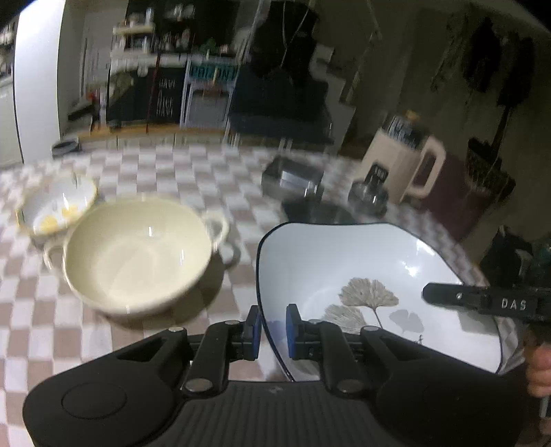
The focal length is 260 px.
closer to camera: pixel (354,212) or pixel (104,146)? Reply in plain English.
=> From the camera's viewpoint, the closer of pixel (354,212) and pixel (104,146) is pixel (354,212).
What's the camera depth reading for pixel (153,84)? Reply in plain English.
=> From the viewpoint of this photo, pixel (153,84) is 1448 mm away.
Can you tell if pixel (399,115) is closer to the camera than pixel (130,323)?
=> no
